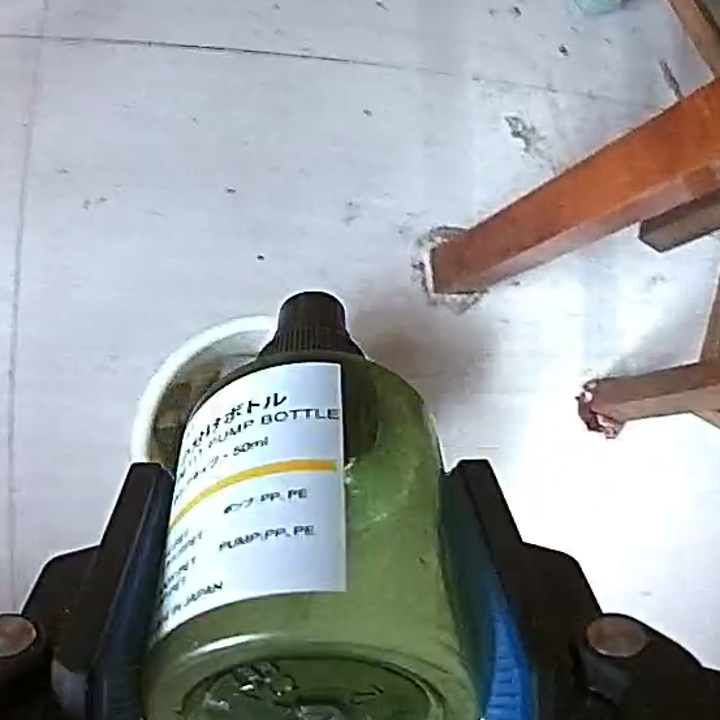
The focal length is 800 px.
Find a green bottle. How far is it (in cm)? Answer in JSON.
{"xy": [314, 641], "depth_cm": 7.8}
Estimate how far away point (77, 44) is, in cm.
72.1
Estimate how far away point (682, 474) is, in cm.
79.7
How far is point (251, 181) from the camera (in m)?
0.737
